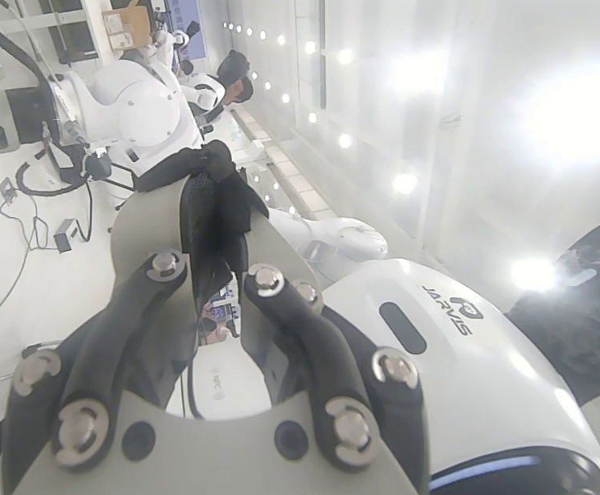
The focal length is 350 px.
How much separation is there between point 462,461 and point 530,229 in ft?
14.83

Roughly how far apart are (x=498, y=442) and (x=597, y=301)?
25.8 centimetres

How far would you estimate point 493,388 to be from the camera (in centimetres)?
42.4

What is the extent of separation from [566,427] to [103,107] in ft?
1.80

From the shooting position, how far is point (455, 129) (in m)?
4.55

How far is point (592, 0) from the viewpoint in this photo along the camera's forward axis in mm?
3250

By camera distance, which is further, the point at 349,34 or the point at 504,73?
the point at 349,34

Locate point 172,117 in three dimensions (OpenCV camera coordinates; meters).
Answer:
(-0.148, -0.150, 0.370)

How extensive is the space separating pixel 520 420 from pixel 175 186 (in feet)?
1.38

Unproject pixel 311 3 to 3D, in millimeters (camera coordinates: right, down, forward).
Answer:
(185, -4219, 5677)

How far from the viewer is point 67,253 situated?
2162 millimetres

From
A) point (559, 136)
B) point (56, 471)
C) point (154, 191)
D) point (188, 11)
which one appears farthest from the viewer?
point (188, 11)

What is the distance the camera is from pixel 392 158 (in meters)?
5.45

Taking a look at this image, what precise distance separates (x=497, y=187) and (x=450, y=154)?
65.3cm

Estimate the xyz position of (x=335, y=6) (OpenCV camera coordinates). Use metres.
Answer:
(0.552, -3.836, 5.314)

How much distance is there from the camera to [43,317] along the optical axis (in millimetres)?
1774

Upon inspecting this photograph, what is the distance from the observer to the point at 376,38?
4958mm

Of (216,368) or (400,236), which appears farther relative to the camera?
(400,236)

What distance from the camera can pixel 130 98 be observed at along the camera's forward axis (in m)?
0.32

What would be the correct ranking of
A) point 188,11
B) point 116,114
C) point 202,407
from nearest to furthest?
point 116,114 → point 202,407 → point 188,11

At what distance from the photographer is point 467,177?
15.264 ft

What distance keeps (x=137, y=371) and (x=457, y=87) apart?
5.02 meters
